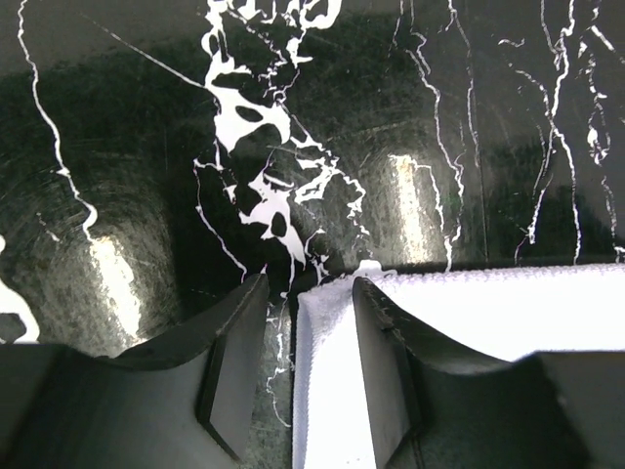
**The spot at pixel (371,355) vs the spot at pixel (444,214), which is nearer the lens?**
the spot at pixel (371,355)

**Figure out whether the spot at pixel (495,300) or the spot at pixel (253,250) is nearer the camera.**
the spot at pixel (253,250)

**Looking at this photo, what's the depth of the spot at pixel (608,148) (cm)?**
19.3 cm

